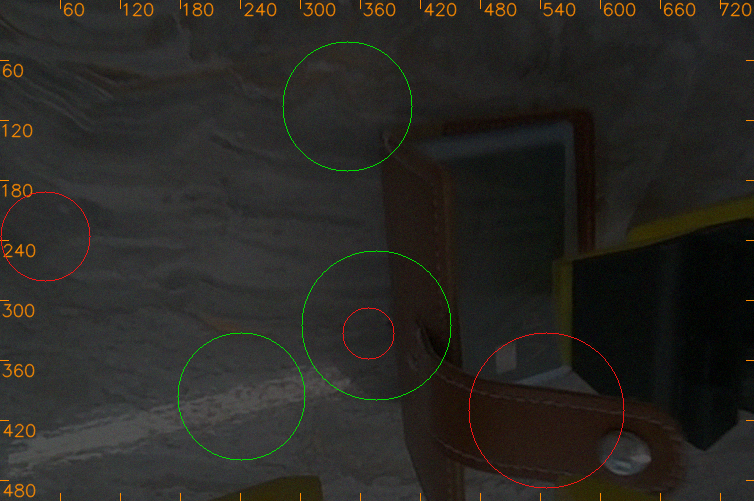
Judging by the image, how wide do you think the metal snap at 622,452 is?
I'd say 11 millimeters.

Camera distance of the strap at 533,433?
It's roughly 158 millimeters from the lens.

